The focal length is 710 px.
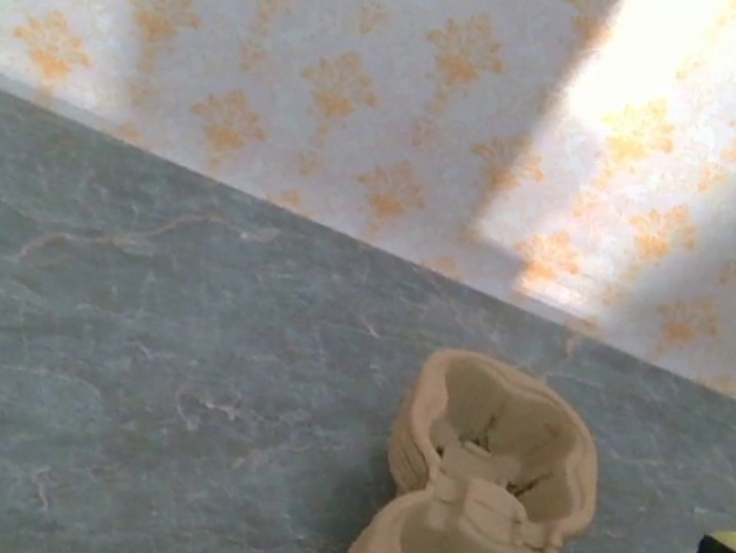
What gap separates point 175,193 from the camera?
0.523 metres

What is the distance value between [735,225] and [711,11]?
0.569 feet

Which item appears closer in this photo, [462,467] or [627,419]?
[462,467]

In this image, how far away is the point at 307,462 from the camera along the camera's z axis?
0.389 meters

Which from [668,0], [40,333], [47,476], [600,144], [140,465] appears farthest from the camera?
[600,144]

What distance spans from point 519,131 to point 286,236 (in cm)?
19.4

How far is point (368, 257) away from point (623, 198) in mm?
206

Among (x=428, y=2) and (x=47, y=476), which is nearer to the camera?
(x=47, y=476)

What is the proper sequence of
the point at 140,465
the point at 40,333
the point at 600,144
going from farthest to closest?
1. the point at 600,144
2. the point at 40,333
3. the point at 140,465

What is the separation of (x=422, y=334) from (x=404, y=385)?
2.31 inches

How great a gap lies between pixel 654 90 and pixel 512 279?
7.29 inches

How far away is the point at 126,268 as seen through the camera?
0.442 metres

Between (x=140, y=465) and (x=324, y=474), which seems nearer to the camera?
(x=140, y=465)

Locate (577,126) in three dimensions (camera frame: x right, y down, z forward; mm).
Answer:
(155, -111, 540)

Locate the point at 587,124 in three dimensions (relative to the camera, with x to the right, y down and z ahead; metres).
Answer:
(0.163, -0.112, 0.538)

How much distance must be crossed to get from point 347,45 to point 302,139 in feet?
0.268

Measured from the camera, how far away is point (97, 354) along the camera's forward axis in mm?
384

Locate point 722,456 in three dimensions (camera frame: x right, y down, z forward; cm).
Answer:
(28.0, 14.3, 56.2)

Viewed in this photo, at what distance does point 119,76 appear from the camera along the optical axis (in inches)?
21.45

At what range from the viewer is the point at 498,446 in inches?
16.17

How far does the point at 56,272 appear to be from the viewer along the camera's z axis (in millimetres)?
417

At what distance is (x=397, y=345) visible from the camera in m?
0.498

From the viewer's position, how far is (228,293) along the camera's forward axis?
1.524 ft
